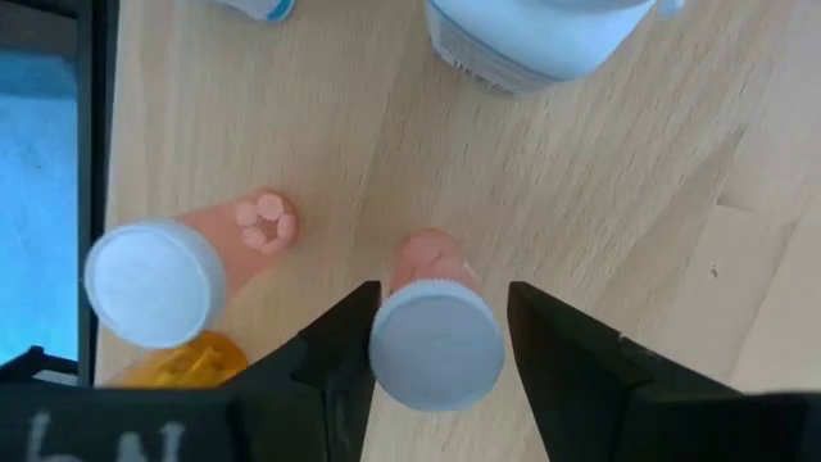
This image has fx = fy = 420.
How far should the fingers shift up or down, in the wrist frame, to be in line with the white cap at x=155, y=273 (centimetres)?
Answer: Up: 1.8 cm
